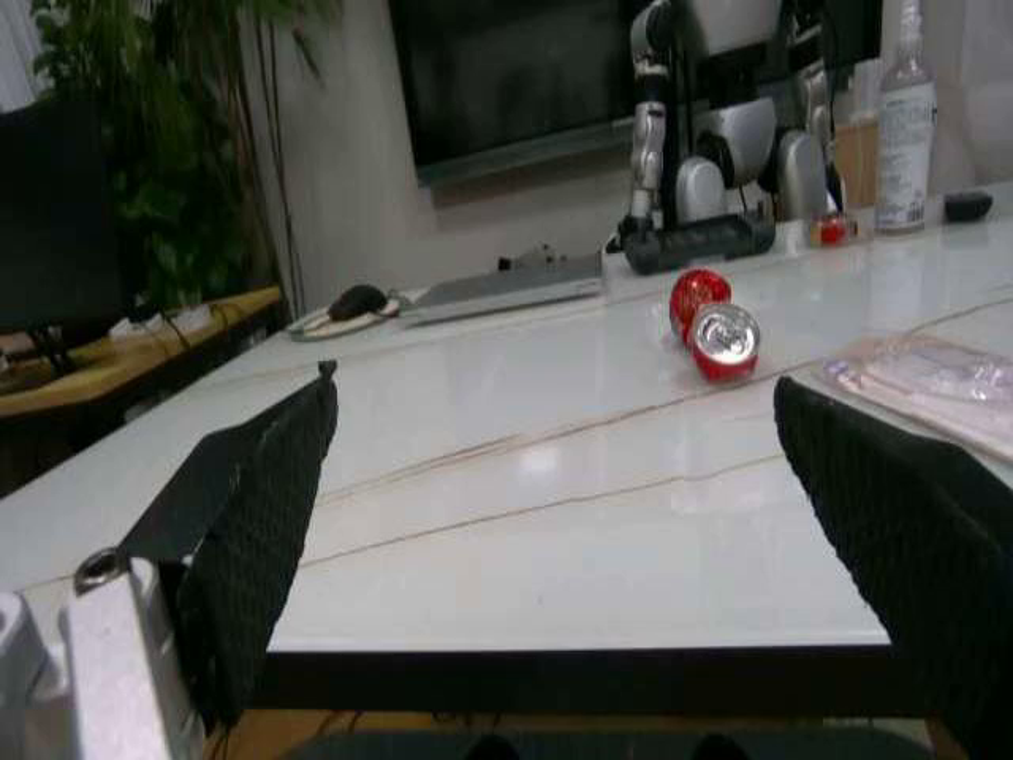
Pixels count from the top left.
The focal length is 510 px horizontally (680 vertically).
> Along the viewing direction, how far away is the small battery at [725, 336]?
Estimated at 41.3 centimeters.
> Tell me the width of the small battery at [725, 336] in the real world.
Approximately 5.3 centimeters.
